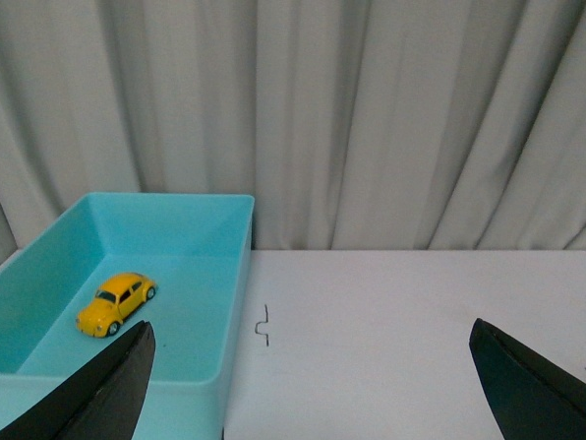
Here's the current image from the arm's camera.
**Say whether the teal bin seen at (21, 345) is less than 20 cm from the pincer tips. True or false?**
false

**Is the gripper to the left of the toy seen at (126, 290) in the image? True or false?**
false

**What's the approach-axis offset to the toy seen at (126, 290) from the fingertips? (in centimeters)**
~28.6 cm

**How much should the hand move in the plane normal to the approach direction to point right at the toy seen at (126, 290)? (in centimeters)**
17.5 cm left / 20.5 cm down

